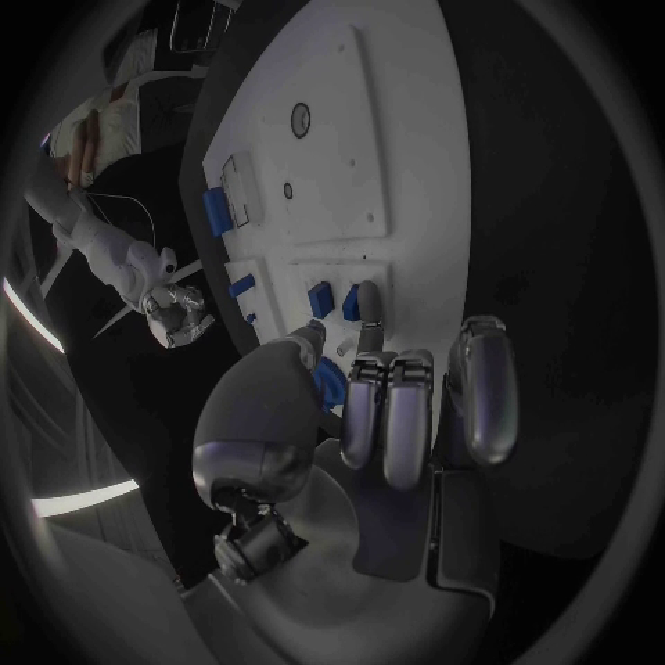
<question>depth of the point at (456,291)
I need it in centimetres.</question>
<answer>~10.1 cm.</answer>
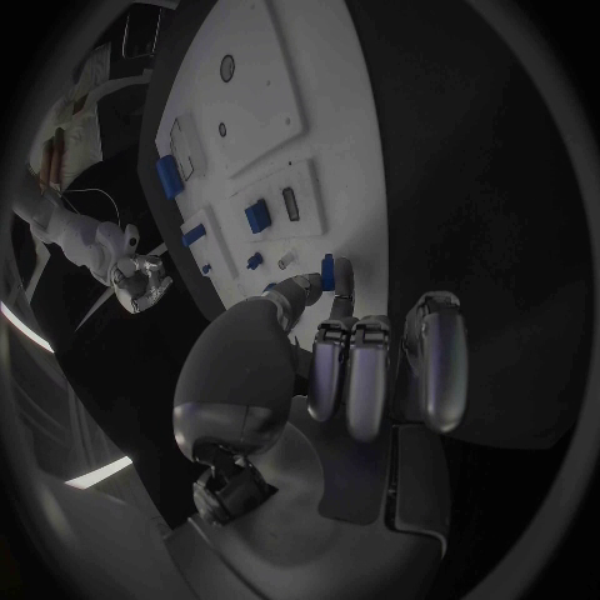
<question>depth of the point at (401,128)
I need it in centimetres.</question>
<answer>~7.3 cm.</answer>
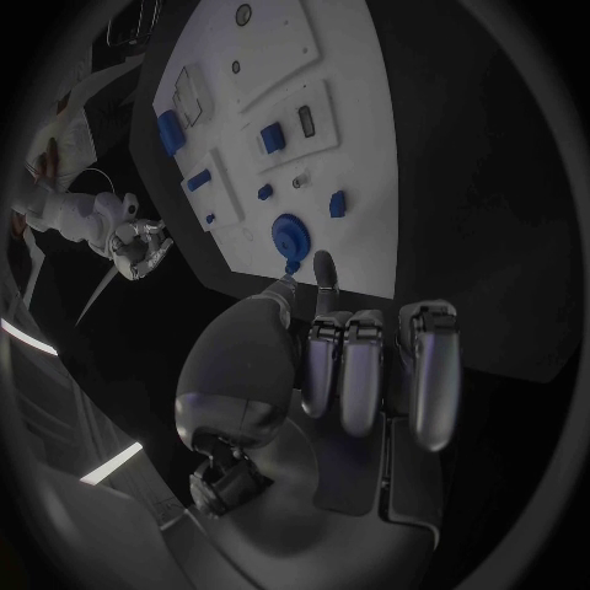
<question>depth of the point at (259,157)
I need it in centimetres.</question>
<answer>~17.4 cm.</answer>
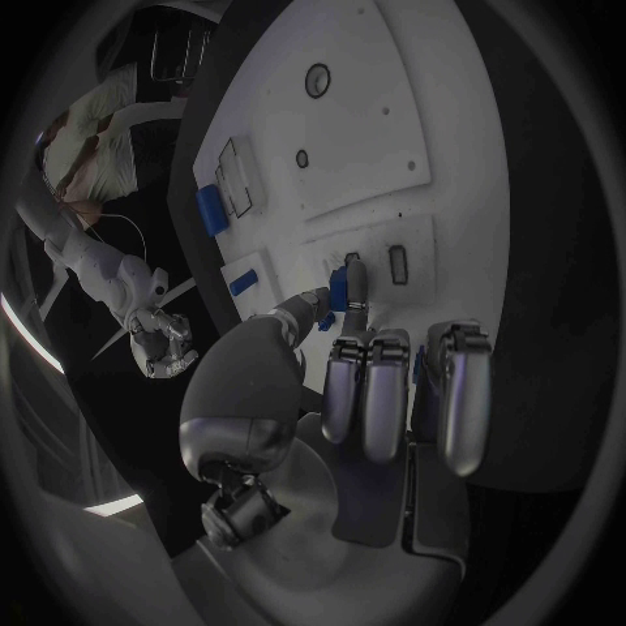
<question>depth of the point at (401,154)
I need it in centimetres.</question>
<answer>~8.1 cm.</answer>
